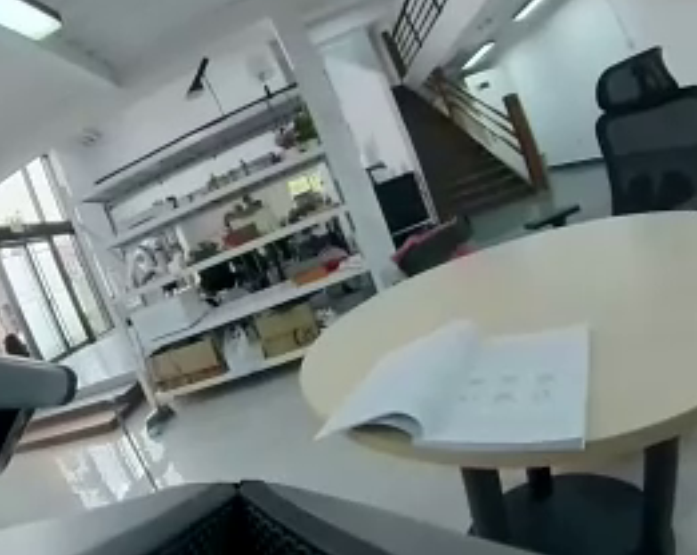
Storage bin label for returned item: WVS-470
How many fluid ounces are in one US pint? 16 fluid ounces
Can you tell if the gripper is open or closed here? No, the gripper's fingers can't be seen clearly enough to tell.
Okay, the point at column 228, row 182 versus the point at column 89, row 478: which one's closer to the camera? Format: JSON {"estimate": "point at column 89, row 478"}
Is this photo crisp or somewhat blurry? It is somewhat blurry, with soft detail, especially in the background.
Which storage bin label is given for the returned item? WVS-470
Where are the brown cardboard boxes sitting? They are on the bottom level of the white shelving unit.
